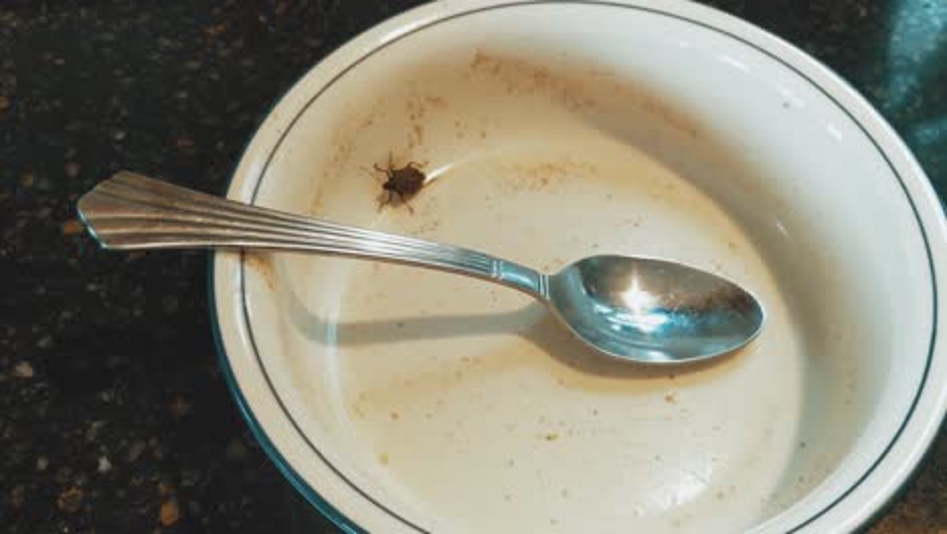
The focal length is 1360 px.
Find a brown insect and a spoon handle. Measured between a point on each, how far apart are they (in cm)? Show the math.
Brown insect: at (401, 183), depth ≈ 36.2 cm
Spoon handle: at (266, 229), depth ≈ 30.6 cm
Offset across the image ≈ 3.1 cm
Depth offset = 36.2 − 30.6 = 5.6 cm
Total distance = √(offset across the image² + depth offset²) = √(3.1² + 5.6²) = 6.4 cm
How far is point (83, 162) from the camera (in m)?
0.37
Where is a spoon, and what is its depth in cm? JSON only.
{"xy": [571, 294], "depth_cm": 33.7}
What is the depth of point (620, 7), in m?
0.36
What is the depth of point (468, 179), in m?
0.37
